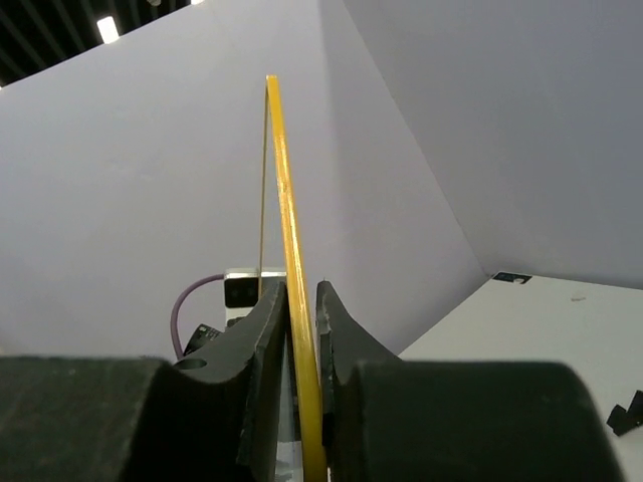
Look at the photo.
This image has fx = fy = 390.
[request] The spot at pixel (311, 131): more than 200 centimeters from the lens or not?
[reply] no
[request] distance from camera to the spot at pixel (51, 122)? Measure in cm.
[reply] 74.6 centimeters
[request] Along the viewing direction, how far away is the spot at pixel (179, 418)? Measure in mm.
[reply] 45 millimeters
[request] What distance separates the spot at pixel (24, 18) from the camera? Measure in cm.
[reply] 286.4 centimeters
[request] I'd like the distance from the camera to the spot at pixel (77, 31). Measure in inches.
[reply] 117.4 inches
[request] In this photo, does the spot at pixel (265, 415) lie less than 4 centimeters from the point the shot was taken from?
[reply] no
